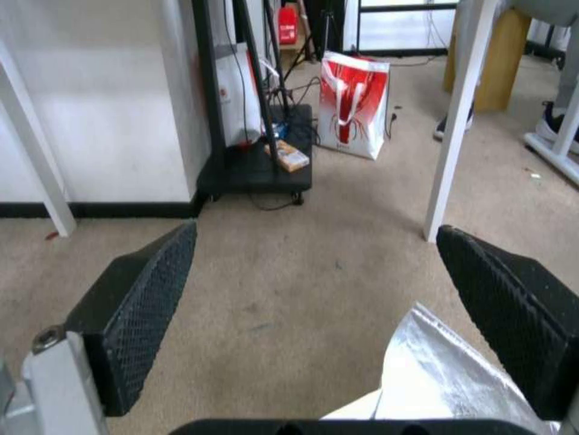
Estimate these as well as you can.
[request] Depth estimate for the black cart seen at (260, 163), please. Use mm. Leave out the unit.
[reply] 1130
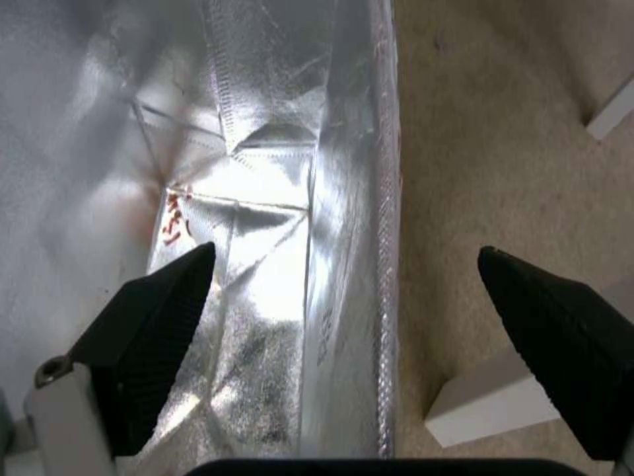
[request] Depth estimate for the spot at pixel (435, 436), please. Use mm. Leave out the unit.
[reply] 343
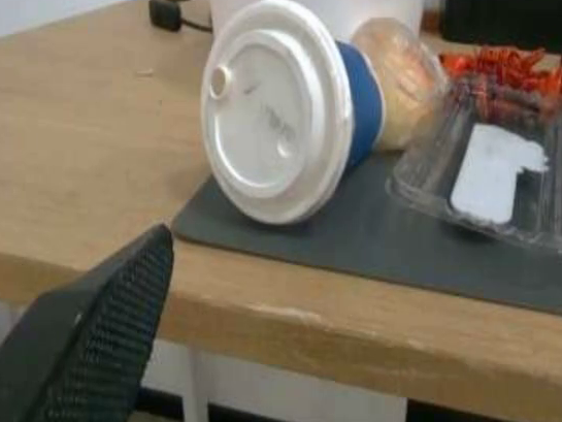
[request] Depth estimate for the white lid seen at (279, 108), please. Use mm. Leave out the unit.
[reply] 251
